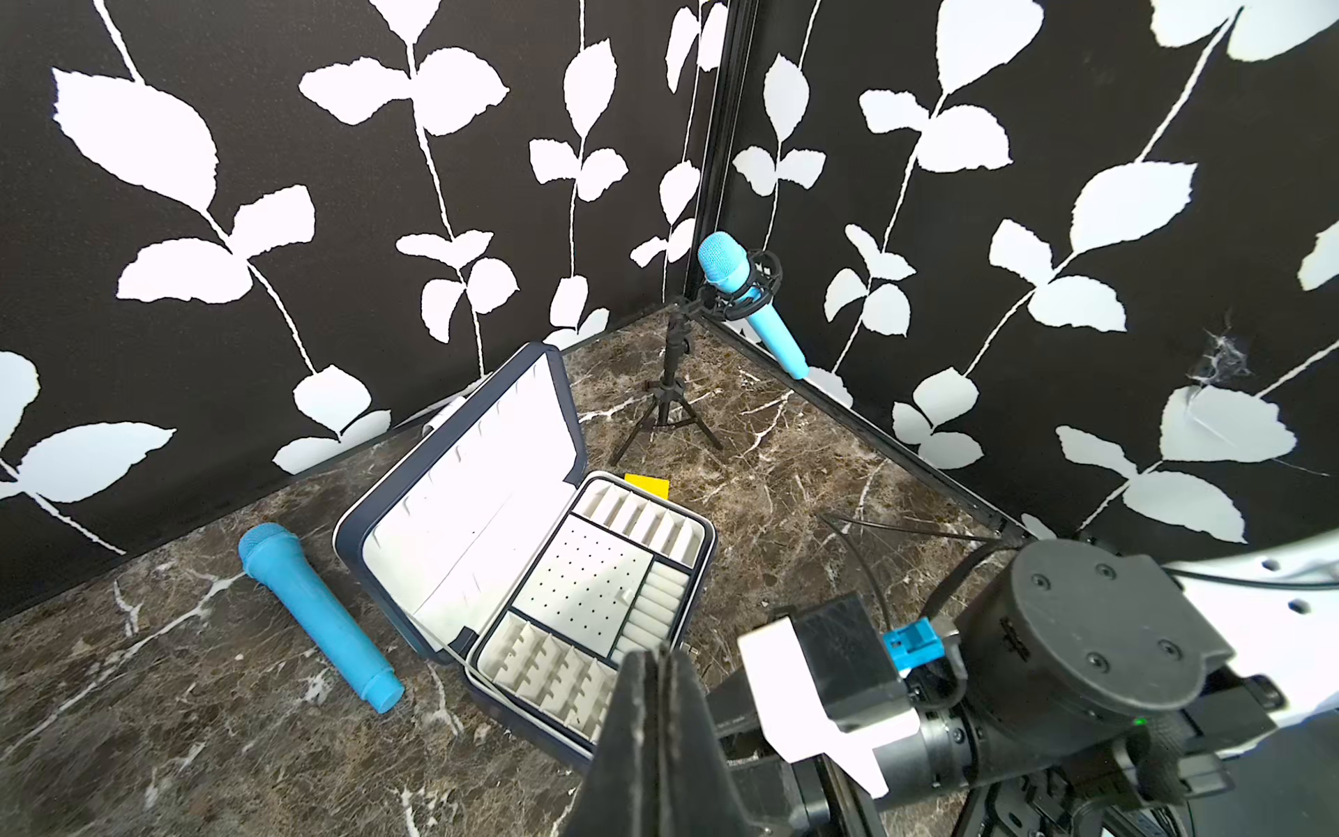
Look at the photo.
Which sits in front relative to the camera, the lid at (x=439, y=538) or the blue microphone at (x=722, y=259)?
lid
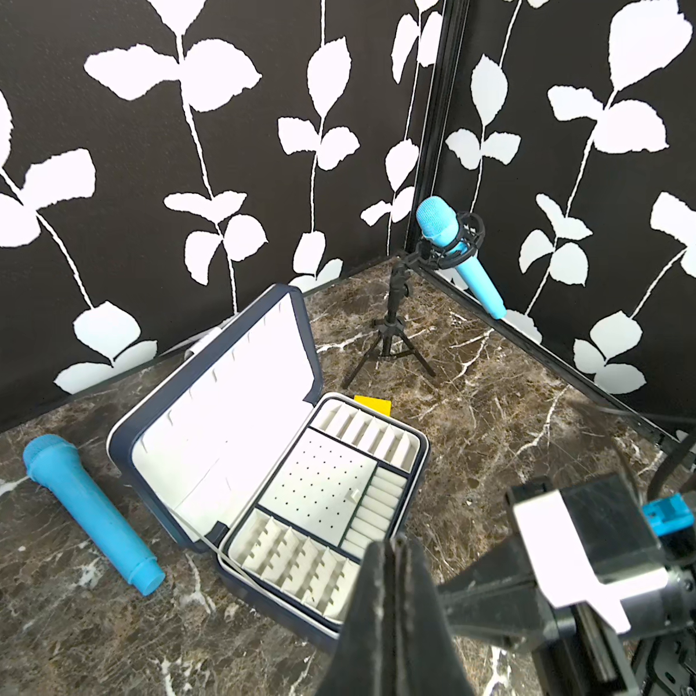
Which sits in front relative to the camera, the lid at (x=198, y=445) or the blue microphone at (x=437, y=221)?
lid
